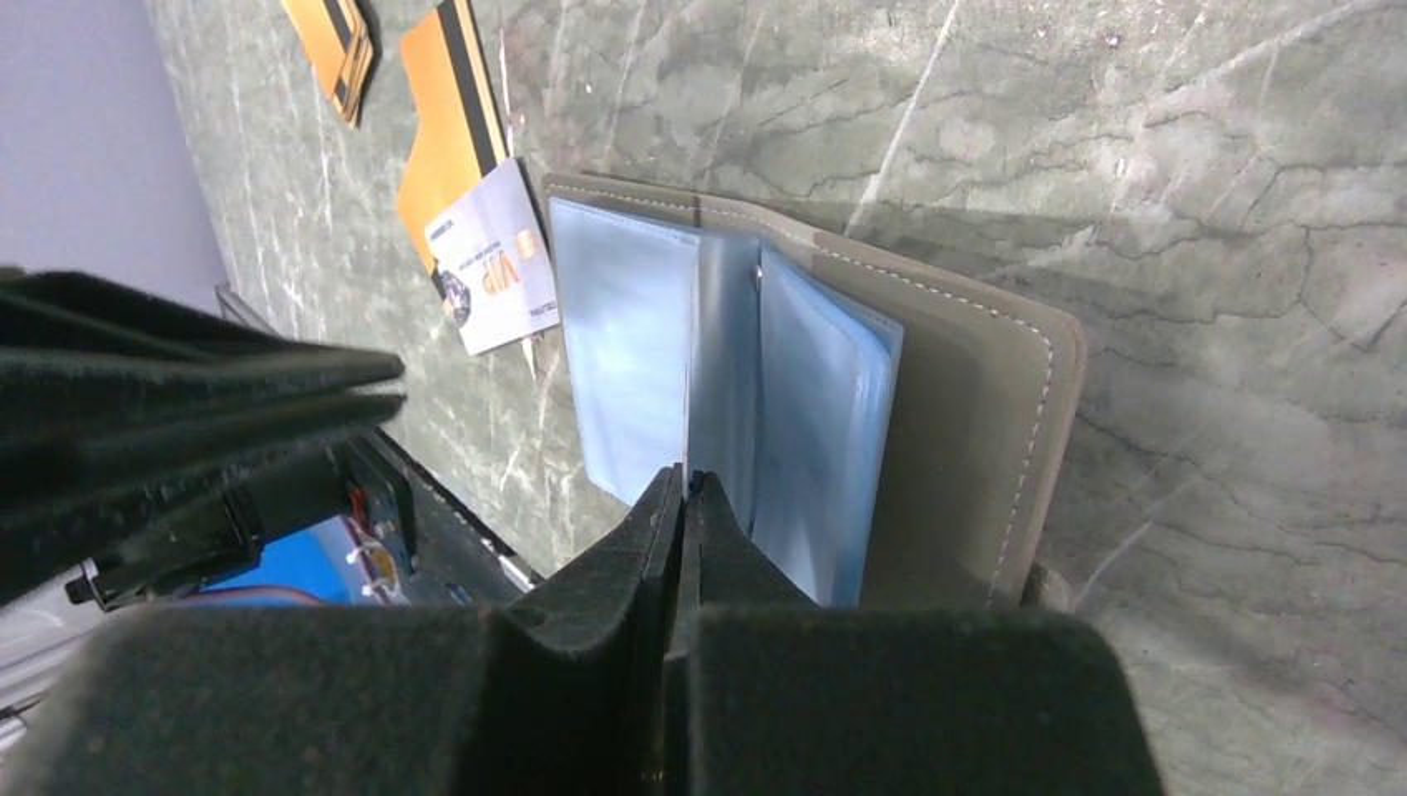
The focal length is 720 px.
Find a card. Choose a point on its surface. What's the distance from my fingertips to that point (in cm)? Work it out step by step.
Where the fingertips would meet: pixel (688, 485), depth: about 14.9 cm
Card: pixel (495, 282), depth: about 25.9 cm
Forward = object depth - fingertip depth = 25.9 - 14.9 = 11.0 cm
Right of the fingertips: about -7.4 cm
Down from the fingertips: about -5.9 cm
Straight-line distance = sqrt(forward^2 + right^2 + down^2) = sqrt(11.0^2 + (-7.4)^2 + (-5.9)^2) = 14.5 cm
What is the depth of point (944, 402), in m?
0.140
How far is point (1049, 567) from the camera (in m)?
0.137
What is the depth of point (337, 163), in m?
0.342
